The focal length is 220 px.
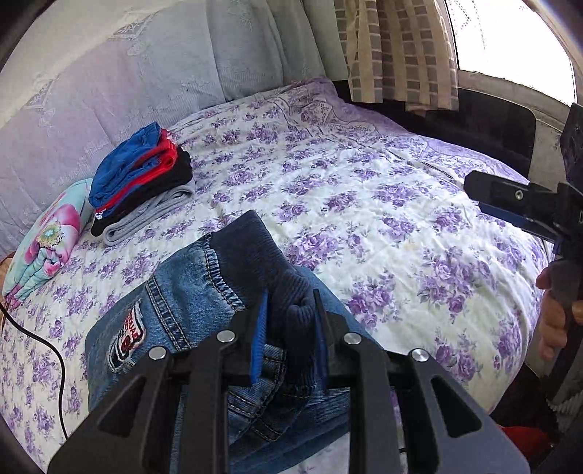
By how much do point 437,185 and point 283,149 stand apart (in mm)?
393

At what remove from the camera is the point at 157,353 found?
0.207 feet

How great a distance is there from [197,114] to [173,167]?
37.8cm

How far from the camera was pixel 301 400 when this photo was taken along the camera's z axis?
0.087 m

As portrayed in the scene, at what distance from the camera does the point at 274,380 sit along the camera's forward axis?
0.285ft

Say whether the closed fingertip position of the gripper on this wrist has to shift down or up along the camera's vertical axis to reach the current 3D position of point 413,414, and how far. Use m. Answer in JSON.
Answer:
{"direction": "down", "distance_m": 0.019}

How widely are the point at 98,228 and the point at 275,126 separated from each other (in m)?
0.573

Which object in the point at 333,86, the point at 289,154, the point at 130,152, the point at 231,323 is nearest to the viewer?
the point at 231,323

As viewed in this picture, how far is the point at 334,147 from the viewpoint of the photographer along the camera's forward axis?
51.9 centimetres

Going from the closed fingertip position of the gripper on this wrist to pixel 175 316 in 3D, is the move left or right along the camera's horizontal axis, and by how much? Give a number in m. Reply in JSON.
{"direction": "left", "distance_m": 0.061}

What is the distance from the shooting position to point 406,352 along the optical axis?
14.1cm

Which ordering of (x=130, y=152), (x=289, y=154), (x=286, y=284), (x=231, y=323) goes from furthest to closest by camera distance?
(x=289, y=154)
(x=130, y=152)
(x=286, y=284)
(x=231, y=323)

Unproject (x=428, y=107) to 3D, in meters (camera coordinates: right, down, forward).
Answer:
(0.428, -0.406, 0.500)

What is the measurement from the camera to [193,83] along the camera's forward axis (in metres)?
0.582

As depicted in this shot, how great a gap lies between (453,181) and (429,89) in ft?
1.285

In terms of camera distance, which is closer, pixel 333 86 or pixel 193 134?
pixel 193 134

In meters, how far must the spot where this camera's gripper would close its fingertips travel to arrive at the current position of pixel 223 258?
0.045

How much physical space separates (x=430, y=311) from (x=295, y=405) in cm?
14.2

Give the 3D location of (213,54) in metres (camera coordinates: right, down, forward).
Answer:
(-0.262, -0.648, 0.550)

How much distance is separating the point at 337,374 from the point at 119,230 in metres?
0.500

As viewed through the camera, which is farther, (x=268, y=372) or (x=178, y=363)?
(x=268, y=372)

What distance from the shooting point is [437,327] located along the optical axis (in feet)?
0.481

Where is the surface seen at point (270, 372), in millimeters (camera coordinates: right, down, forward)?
(-8, 59, 88)

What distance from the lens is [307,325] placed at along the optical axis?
103mm

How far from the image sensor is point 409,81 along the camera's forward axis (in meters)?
0.491

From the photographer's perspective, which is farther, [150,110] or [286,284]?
[150,110]

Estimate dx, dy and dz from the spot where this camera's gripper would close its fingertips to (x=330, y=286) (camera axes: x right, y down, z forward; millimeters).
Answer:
(41, 10, 82)
